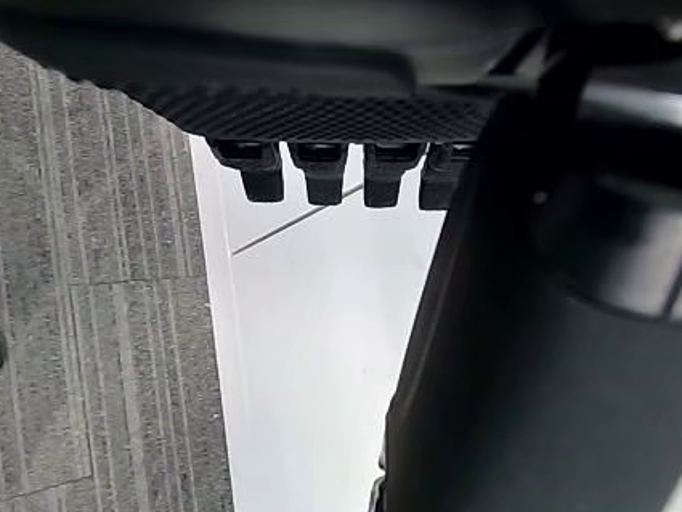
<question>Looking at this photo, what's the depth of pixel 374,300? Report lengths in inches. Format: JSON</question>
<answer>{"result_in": 11.9}</answer>
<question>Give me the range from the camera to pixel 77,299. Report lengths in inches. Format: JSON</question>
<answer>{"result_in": 21.1}</answer>
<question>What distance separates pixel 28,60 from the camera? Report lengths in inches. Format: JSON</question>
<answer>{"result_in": 21.5}</answer>
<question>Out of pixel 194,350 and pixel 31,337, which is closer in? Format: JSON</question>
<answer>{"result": "pixel 31,337"}</answer>
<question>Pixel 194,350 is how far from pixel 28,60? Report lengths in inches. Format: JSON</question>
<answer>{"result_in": 14.6}</answer>
